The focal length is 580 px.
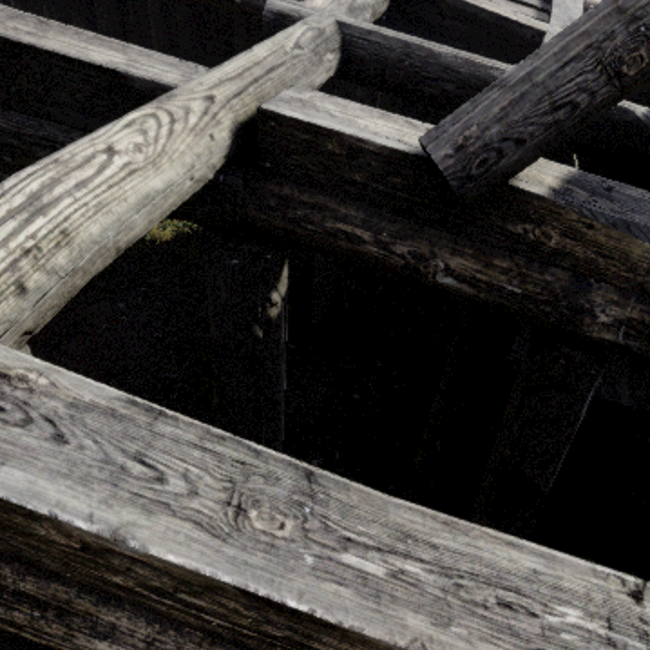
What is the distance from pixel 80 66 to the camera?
355 centimetres

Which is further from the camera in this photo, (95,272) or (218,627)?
(95,272)

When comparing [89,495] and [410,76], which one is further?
[410,76]

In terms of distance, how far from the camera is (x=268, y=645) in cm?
155

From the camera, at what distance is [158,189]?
274 centimetres

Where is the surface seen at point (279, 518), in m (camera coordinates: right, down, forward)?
(-0.11, 0.51, 1.52)

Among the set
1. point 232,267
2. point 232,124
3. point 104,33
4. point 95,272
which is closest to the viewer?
point 95,272

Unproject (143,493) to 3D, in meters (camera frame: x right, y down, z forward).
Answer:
(-0.45, 0.43, 1.53)

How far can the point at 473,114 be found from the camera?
2.89 metres

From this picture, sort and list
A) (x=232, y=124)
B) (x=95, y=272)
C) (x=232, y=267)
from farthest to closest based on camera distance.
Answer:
(x=232, y=267), (x=232, y=124), (x=95, y=272)

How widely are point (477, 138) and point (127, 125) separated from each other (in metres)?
1.58

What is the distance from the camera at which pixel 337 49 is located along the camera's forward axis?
4603mm

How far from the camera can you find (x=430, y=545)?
151 centimetres

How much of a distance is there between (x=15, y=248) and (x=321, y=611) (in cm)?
153

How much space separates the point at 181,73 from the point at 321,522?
293 cm

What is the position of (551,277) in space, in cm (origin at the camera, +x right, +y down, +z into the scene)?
(134, -27, 327)

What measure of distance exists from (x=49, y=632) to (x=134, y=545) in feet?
2.00

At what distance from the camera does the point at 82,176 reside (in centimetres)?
240

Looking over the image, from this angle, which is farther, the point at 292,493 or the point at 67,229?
the point at 67,229

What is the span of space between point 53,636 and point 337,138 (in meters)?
2.62

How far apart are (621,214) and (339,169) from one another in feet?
5.23

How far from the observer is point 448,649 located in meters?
1.32

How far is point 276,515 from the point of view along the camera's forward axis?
1.52 metres
